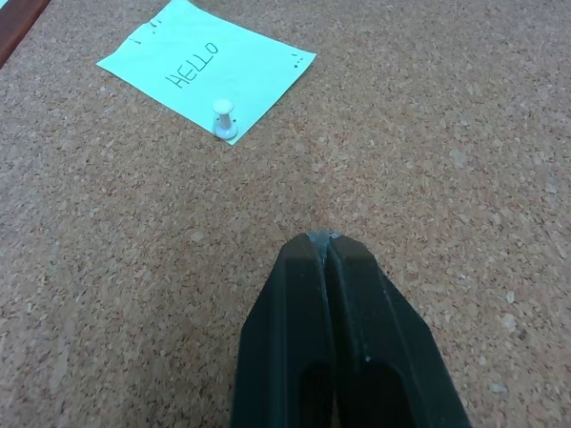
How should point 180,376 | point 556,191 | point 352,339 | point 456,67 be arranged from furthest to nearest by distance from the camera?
point 456,67, point 556,191, point 180,376, point 352,339

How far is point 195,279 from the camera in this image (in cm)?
10.5

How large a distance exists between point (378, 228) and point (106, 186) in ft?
0.29

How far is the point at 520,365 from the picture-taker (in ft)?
0.30

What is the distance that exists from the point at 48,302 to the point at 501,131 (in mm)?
153

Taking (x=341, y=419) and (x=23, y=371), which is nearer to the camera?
(x=341, y=419)

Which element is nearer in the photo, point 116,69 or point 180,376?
point 180,376

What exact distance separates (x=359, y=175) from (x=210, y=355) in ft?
0.23

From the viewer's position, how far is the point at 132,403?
0.09m

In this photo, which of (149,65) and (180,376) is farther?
(149,65)

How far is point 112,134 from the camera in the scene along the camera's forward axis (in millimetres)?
133

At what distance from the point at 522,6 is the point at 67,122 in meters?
0.20

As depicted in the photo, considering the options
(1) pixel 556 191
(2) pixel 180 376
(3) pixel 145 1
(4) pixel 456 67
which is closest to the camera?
(2) pixel 180 376

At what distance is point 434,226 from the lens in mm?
111

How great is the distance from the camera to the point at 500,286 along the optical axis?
0.10m

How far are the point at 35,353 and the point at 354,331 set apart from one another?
0.273 feet

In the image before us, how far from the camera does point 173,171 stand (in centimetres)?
12.4

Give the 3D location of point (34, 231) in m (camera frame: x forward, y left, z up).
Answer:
(0.114, 0.076, -0.005)

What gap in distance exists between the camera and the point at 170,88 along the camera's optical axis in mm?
146

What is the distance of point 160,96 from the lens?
0.14 m

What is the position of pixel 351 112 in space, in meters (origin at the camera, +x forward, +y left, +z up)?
(0.136, -0.024, 0.037)

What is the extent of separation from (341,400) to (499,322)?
0.184ft

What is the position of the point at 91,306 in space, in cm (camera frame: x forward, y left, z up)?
(10.1, 5.2, -2.5)
